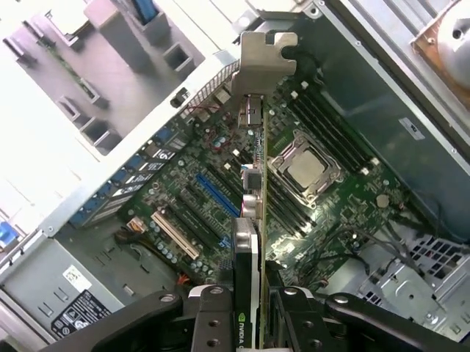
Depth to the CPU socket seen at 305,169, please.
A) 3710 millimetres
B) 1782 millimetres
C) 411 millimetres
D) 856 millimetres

C) 411 millimetres

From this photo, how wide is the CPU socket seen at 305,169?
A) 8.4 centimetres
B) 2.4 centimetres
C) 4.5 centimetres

A) 8.4 centimetres

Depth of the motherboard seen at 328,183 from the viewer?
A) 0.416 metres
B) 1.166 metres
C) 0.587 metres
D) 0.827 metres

A) 0.416 metres

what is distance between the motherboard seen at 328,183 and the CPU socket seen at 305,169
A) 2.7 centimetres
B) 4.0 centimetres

B) 4.0 centimetres

